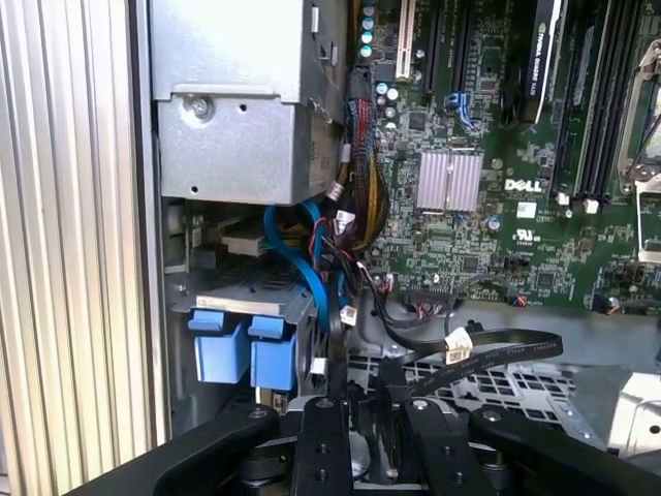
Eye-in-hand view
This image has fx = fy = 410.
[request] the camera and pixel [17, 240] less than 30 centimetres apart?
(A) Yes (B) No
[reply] B
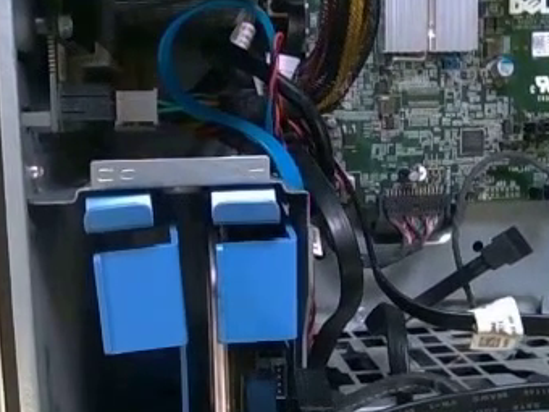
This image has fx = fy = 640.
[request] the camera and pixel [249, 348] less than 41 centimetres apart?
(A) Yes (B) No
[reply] A
